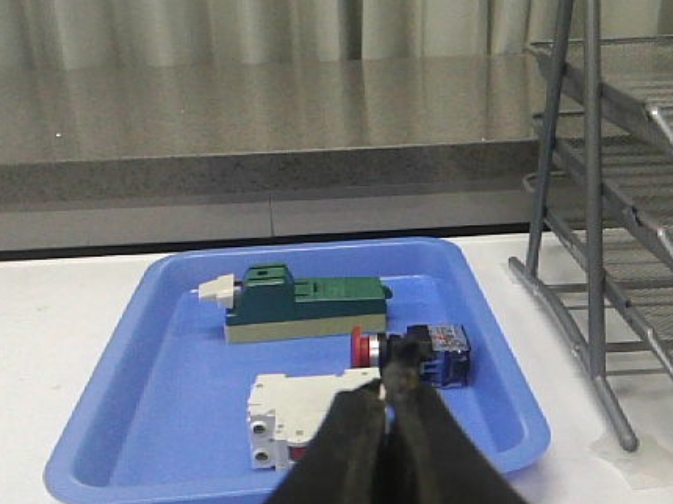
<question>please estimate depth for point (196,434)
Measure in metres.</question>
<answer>0.469</answer>
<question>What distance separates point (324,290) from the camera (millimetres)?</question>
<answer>579</answer>
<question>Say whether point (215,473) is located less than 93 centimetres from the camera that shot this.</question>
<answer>yes</answer>
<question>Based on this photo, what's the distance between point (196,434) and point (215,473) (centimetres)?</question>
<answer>4.2</answer>
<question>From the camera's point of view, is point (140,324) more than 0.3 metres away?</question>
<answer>yes</answer>
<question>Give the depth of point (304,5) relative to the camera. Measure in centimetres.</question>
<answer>130.3</answer>
